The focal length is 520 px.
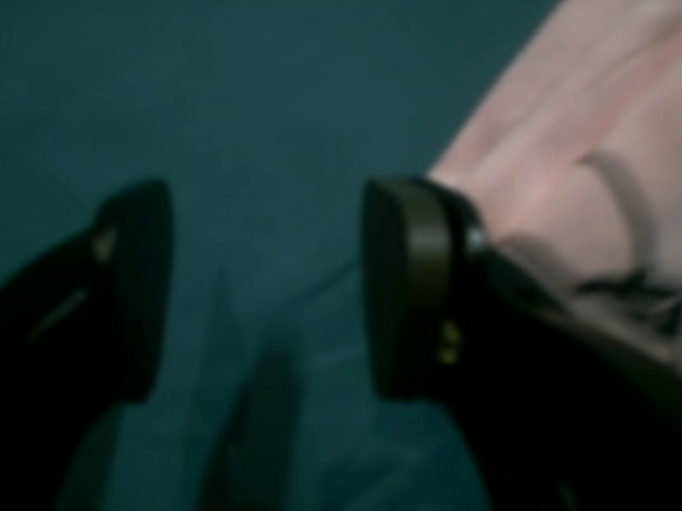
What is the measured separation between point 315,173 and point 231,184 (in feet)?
0.077

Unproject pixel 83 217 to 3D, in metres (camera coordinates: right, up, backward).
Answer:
(-0.072, 0.011, -0.139)

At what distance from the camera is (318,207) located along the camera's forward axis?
5.87 inches

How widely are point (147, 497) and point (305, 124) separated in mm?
127

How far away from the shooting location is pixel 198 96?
13.7 cm

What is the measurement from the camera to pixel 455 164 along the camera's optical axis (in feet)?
0.486

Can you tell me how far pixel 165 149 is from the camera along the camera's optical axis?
139 mm

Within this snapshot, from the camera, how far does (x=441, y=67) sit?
0.478 feet

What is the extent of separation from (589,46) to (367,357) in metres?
0.103

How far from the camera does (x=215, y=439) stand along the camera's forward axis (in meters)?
0.161

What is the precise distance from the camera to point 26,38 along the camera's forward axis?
5.01 inches

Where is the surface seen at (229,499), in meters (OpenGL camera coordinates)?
(-0.036, -0.080, -0.167)

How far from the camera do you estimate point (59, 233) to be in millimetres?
139

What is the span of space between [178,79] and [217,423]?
10.2cm

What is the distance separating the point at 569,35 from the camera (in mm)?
144

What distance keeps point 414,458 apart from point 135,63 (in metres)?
0.146

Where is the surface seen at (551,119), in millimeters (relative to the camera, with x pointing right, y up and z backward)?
(51, 33, -134)

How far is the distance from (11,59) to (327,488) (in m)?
0.157
